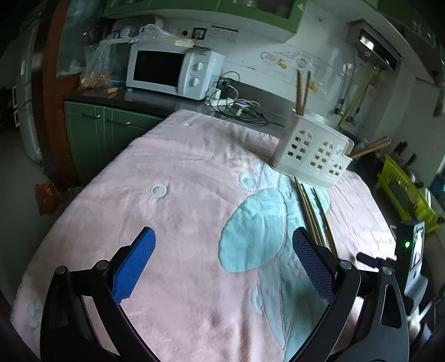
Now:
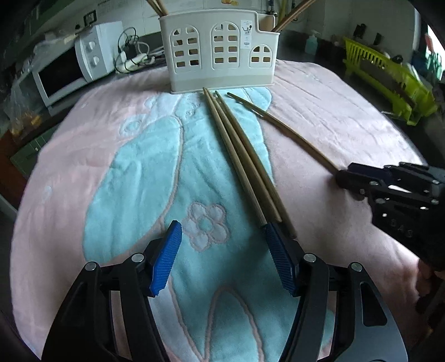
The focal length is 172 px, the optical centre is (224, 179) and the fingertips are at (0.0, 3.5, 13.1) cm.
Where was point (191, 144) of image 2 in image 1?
[292, 218]
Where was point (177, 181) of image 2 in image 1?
[285, 238]
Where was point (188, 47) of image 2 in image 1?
[302, 146]
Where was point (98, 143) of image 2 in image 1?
[224, 180]
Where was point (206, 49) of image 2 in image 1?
[310, 153]
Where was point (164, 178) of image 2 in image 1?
[279, 233]
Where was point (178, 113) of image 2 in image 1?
[280, 190]
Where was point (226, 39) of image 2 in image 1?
[324, 153]
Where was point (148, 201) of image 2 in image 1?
[271, 243]
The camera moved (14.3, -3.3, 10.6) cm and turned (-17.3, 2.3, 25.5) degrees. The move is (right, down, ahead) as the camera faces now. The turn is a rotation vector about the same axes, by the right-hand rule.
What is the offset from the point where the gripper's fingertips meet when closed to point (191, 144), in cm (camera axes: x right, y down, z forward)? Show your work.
Same point in image 1: (292, 218)
Lens distortion: too large to triangulate
Depth by eye ≈ 18.1 cm
Right of the camera = (x - centre x) * depth / focal length = (191 - 224) * 18.1 / 172 = -3.5 cm
Down from the camera = (y - centre y) * depth / focal length = (144 - 179) * 18.1 / 172 = -3.7 cm
Offset = (right, down, depth) - fingertips = (-3.5, -3.7, 18.1) - (0.0, 3.5, 13.1) = (-3.5, -7.2, 5.0) cm
Between the fingers? no
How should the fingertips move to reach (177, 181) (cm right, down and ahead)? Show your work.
Same point in image 1: (285, 238)
Lens distortion: too large to triangulate
Depth by eye ≈ 15.3 cm
Right of the camera = (x - centre x) * depth / focal length = (177 - 224) * 15.3 / 172 = -4.2 cm
Down from the camera = (y - centre y) * depth / focal length = (181 - 179) * 15.3 / 172 = 0.2 cm
Offset = (right, down, depth) - fingertips = (-4.2, 0.2, 15.3) - (0.0, 3.5, 13.1) = (-4.2, -3.3, 2.2) cm
Between the fingers? no
